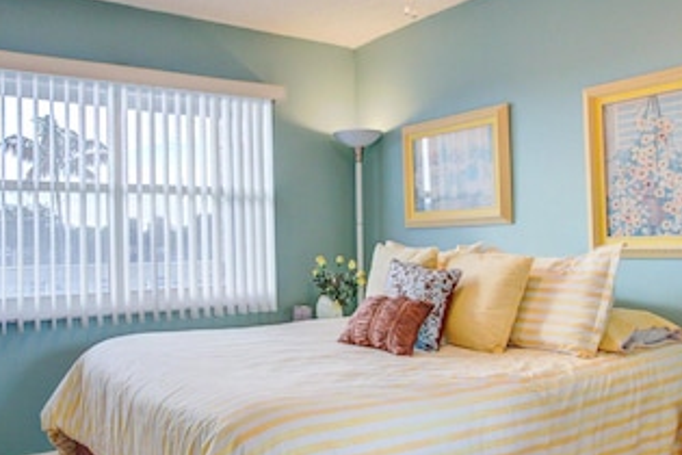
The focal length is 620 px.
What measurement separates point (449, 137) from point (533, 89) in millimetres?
619

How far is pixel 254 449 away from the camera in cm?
148

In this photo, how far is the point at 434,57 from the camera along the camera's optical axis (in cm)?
407

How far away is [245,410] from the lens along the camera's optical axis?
5.26 feet

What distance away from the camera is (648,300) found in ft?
9.91

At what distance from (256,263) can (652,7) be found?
8.57 ft

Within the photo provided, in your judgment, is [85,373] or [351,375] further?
[85,373]

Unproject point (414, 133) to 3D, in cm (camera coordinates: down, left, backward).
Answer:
(-62, -47, -417)

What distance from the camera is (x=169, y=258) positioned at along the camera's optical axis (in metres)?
3.74

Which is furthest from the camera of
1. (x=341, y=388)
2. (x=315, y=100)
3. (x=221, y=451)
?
(x=315, y=100)

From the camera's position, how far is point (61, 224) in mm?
3351

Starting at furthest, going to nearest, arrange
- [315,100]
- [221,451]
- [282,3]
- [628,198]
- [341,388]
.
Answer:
[315,100] → [282,3] → [628,198] → [341,388] → [221,451]

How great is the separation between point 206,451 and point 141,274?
7.51 feet

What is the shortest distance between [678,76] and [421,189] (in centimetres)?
164

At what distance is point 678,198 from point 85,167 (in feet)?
9.88

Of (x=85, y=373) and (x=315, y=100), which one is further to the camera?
(x=315, y=100)

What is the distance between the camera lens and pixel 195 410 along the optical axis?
5.58 ft

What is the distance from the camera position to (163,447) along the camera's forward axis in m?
1.76

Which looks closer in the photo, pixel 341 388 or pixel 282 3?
pixel 341 388

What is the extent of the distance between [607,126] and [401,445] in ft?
7.02

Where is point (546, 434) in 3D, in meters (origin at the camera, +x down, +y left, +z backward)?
(0.66, -0.64, -2.03)

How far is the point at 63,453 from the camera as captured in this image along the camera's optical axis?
2641mm

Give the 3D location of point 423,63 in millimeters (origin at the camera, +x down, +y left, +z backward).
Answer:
(-1075, -521, -4150)
